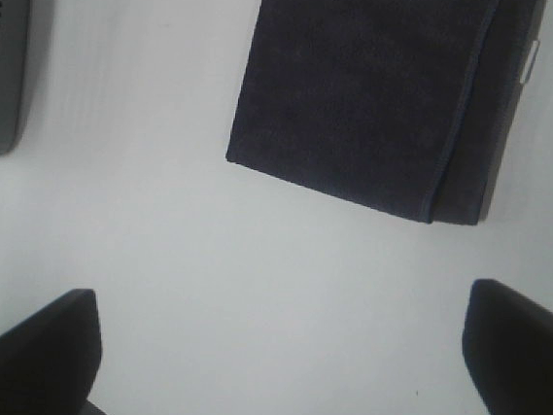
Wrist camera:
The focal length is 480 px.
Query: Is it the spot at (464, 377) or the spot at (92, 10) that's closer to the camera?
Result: the spot at (464, 377)
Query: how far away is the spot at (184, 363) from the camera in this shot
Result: 40.2 centimetres
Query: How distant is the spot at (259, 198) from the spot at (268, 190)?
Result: 1.0 centimetres
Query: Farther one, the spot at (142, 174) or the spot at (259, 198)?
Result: the spot at (142, 174)
